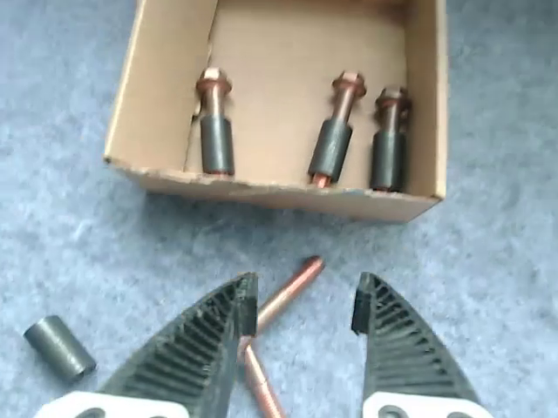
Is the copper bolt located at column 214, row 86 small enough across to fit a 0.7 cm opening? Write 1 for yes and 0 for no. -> 0
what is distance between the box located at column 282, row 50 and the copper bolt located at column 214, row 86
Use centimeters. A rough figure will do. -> 5 cm
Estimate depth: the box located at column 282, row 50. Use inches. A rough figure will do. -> 10 in
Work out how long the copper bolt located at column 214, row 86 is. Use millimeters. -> 26 mm
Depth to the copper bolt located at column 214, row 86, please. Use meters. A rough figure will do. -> 0.23 m
